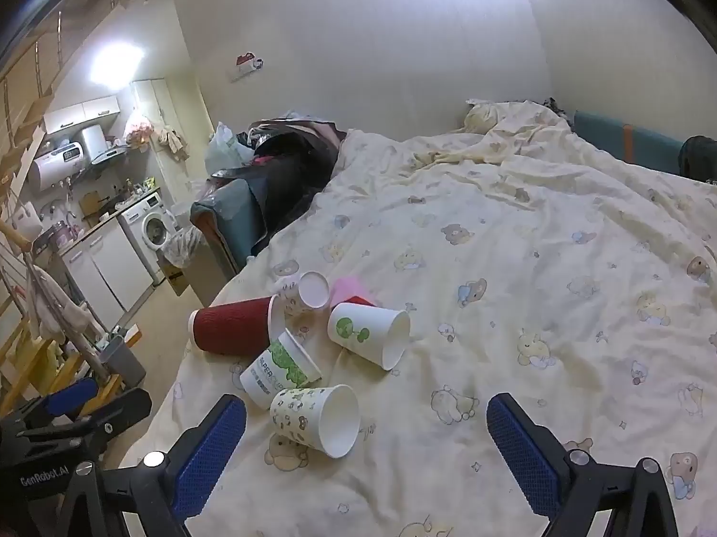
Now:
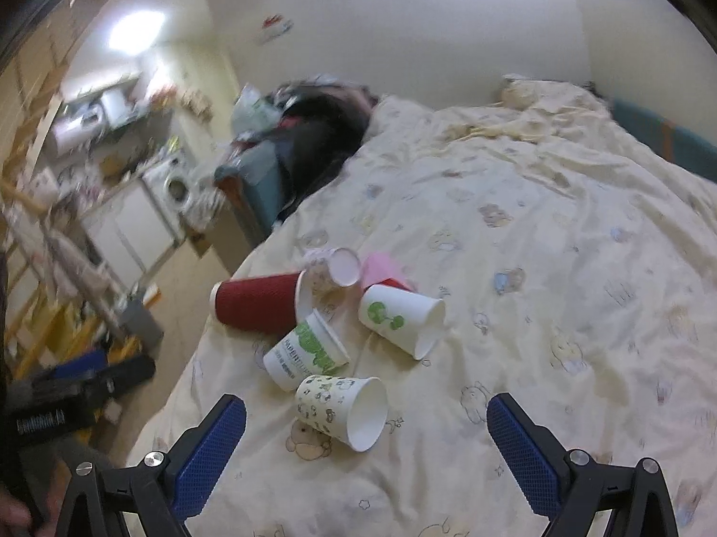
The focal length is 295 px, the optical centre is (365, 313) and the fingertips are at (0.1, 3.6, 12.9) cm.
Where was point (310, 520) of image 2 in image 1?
[291, 528]
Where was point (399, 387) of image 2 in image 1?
[371, 397]
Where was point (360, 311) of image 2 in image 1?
[329, 328]
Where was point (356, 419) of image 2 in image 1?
[329, 426]
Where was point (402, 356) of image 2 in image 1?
[372, 368]
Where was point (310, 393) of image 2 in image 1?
[284, 404]
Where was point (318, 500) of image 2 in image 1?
[298, 508]
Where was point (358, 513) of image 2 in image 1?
[338, 519]
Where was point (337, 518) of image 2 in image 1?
[317, 524]
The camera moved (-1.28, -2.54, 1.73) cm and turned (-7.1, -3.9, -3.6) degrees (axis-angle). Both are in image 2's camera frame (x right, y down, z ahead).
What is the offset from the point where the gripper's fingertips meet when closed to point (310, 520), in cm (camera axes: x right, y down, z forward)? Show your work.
In image 1: (291, 528)
Lens distortion: large, but it has little effect on this depth
With the camera's turn undone = (291, 528) rotated by (7.1, 3.9, 3.6) degrees = (306, 470)
Shift in y = 470 - 520 = -50 px
Pixels from centre = 470 - 313 = 157 px
Depth = (focal length · move down - pixels from centre · move ahead) / shift = (295 · (-2.54) - 157 · 1.73) / (-50) = (-749.3 - 271.61) / (-50) = -1020.91 / (-50) = 20.4 cm
Right of the camera ≈ -4.7 cm
Down from the camera ≈ 17.9 cm
Offset = (right, down, depth) - fingertips = (-4.7, 17.9, 20.4) - (0.1, 3.6, 12.9) = (-4.8, 14.3, 7.5) cm
Between the fingers? no
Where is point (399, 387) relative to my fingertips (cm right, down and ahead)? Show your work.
In image 1: (371, 397)
Lens distortion: small
With the camera's turn undone = (371, 397) rotated by (7.1, 3.9, 3.6) degrees = (387, 360)
Shift in y = 360 - 387 = -27 px
Pixels from centre = 360 - 313 = 47 px
Depth = (focal length · move down - pixels from centre · move ahead) / shift = (295 · (-2.54) - 47 · 1.73) / (-27) = (-749.3 - 81.31) / (-27) = -830.61 / (-27) = 30.8 cm
Right of the camera ≈ 3.6 cm
Down from the camera ≈ 7.9 cm
Offset = (right, down, depth) - fingertips = (3.6, 7.9, 30.8) - (0.1, 3.6, 12.9) = (3.5, 4.3, 17.9) cm
Between the fingers? no
